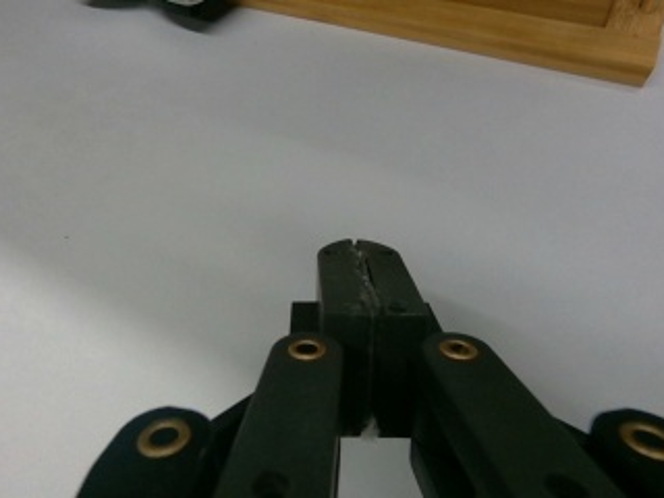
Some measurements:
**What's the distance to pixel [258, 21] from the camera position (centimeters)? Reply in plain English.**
The estimated depth of pixel [258, 21] from the camera is 23.2 cm.

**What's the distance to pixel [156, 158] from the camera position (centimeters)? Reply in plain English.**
The estimated depth of pixel [156, 158] from the camera is 18.7 cm.

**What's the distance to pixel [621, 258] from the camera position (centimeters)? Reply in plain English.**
The estimated depth of pixel [621, 258] from the camera is 14.7 cm.

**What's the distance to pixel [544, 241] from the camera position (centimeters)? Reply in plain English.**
The estimated depth of pixel [544, 241] from the camera is 15.3 cm.

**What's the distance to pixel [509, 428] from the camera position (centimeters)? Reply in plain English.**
The estimated depth of pixel [509, 428] from the camera is 5.7 cm.

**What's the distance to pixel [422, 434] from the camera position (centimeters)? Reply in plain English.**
The estimated depth of pixel [422, 434] from the camera is 7.5 cm.

